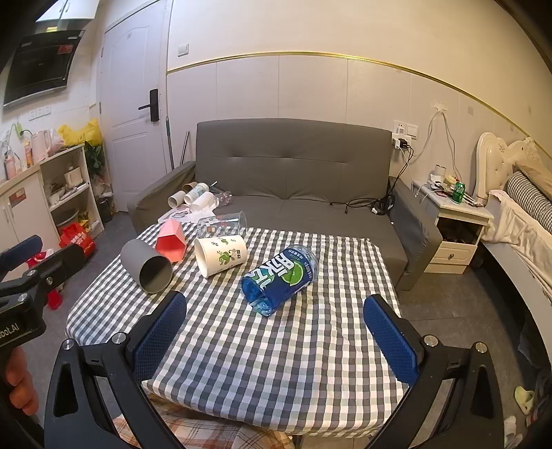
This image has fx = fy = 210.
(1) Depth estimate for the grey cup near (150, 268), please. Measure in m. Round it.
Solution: 0.35 m
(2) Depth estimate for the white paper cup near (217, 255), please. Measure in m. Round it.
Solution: 0.34 m
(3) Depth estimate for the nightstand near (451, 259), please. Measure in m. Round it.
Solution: 0.98 m
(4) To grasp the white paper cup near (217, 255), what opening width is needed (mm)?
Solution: 58 mm
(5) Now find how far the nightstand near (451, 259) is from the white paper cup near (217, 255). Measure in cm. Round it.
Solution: 135 cm
